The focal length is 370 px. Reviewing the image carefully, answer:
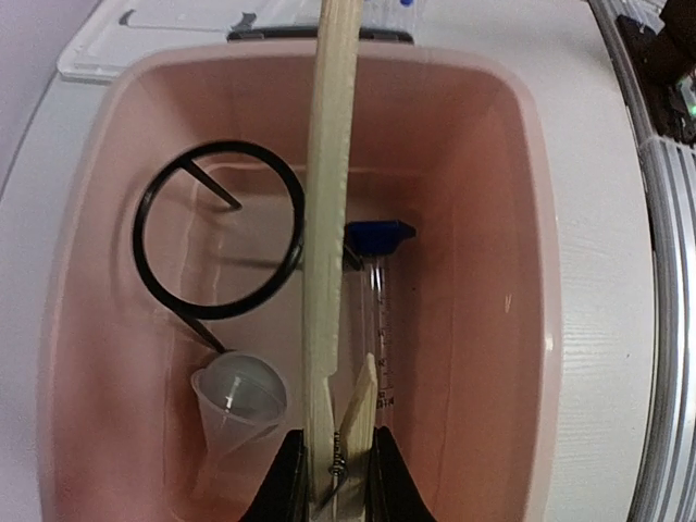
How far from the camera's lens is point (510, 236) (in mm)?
151

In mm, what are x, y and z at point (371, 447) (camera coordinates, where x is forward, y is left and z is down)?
(80, -8, 46)

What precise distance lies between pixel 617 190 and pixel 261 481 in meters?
0.402

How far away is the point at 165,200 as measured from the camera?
207mm

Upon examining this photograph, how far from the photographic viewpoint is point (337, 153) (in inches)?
2.68

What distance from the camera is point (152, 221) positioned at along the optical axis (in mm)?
193

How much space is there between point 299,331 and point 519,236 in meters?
0.171

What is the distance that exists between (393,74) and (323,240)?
125 mm

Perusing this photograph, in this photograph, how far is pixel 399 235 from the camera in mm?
240

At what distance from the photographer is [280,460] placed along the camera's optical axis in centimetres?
7.4

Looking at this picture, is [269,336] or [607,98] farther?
[607,98]

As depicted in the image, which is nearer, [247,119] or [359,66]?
[359,66]

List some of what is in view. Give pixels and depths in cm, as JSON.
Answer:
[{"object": "wooden clamp", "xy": [330, 196], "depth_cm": 7.0}]

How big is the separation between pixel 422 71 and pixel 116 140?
153mm

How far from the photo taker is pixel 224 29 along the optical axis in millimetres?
340

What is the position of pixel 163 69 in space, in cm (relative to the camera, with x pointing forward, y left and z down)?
(15.8, 8.8, -9.4)

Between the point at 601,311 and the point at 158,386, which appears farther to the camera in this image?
the point at 601,311

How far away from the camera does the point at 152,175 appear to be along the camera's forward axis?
7.55 inches
